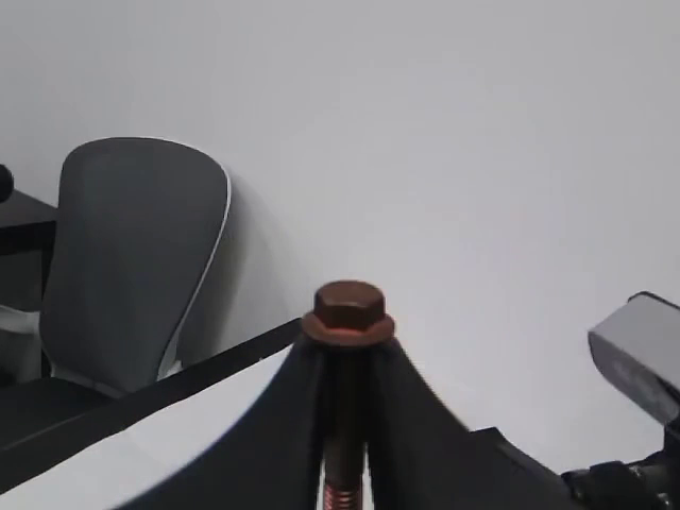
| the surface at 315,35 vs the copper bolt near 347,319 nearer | the copper bolt near 347,319 |
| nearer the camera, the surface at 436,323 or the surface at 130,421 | the surface at 130,421 |
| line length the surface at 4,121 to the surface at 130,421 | 1.176 m |
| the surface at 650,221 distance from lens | 0.606 m |
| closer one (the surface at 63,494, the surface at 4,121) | the surface at 63,494 |
